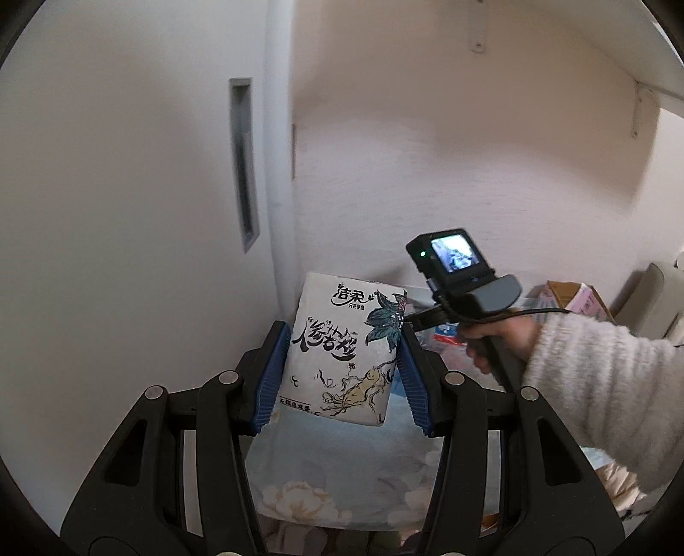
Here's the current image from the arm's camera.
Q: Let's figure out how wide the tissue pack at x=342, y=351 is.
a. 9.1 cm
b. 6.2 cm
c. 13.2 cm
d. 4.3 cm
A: d
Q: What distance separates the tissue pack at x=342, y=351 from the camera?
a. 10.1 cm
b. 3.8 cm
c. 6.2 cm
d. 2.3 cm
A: a
